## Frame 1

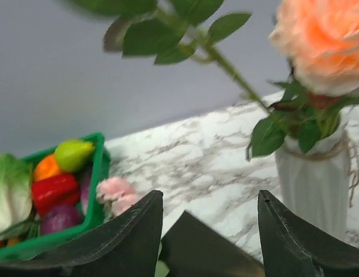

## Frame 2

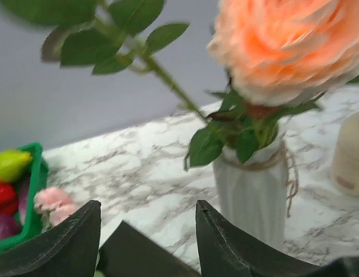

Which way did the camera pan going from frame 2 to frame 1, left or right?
left
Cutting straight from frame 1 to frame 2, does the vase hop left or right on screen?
left
